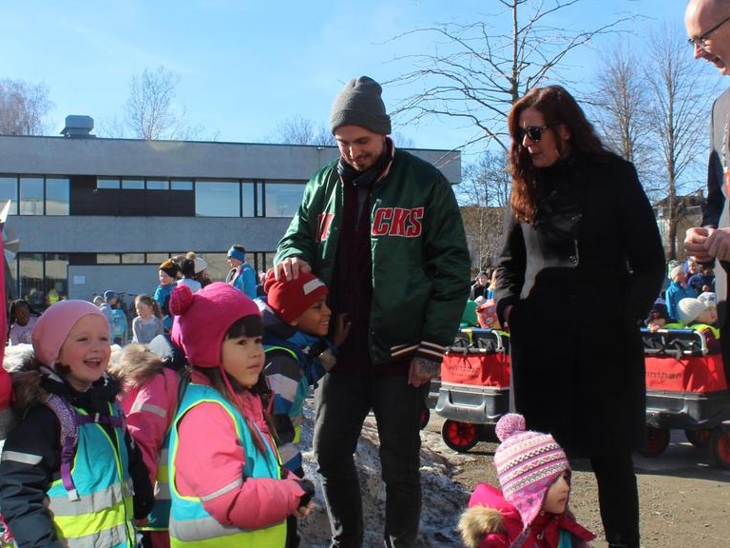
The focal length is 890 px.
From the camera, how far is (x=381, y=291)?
3.79m

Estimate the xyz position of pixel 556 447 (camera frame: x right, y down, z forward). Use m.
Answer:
(0.64, 0.58, 2.97)

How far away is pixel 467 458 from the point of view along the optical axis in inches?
314

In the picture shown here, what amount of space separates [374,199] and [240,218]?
3905cm

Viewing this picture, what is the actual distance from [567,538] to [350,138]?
1.86 metres

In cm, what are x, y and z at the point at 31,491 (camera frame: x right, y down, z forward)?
(-102, 66, 275)

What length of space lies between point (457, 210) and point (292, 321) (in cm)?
92

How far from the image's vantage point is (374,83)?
12.8 feet

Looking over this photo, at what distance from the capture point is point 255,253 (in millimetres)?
42044

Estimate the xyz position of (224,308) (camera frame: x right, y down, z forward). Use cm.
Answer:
(-47, 12, 304)

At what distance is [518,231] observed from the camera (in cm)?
389

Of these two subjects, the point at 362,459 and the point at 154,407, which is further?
the point at 362,459

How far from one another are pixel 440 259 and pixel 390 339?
417 mm

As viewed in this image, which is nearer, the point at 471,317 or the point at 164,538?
the point at 164,538

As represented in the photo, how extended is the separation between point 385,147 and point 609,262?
3.59ft

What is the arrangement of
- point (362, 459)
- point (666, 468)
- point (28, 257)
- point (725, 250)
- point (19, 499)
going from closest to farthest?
point (19, 499)
point (725, 250)
point (362, 459)
point (666, 468)
point (28, 257)

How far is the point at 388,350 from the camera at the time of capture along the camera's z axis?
3765mm

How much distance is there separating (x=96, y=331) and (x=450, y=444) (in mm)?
5843

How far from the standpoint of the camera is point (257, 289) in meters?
14.6

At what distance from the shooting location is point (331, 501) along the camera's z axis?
396 cm

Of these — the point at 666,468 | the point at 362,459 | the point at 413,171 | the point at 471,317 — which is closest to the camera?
the point at 413,171

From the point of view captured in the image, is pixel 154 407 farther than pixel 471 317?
No

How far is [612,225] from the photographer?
3.62 m
